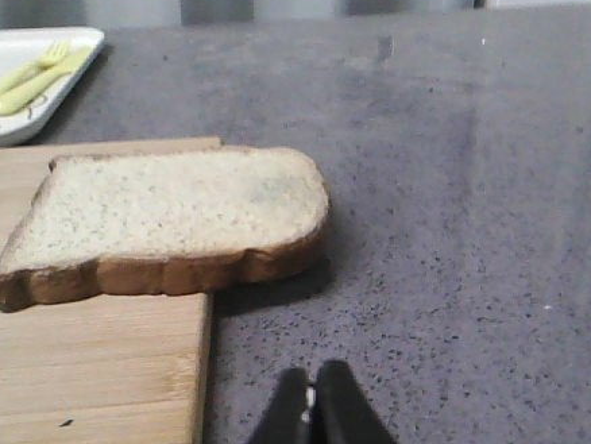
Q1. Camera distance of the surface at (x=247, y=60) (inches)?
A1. 23.5 in

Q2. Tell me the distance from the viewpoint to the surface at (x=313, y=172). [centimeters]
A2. 32.9 cm

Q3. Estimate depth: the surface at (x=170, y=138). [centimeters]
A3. 45.6 cm

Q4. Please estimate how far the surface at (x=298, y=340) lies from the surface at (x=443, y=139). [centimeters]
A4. 21.4 cm

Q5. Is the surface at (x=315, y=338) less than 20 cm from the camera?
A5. nope

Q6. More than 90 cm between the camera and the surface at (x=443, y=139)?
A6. nope

